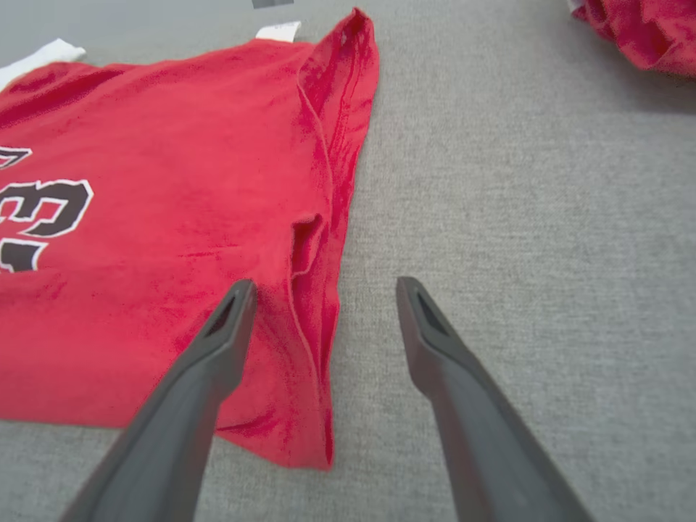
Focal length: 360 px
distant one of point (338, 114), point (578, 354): point (338, 114)
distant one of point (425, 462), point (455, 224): point (455, 224)
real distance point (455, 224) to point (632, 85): 13.0 centimeters
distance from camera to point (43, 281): 14.5 centimeters
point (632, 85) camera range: 19.0 centimeters
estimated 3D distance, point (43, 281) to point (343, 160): 14.8 centimeters
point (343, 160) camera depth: 17.2 centimeters
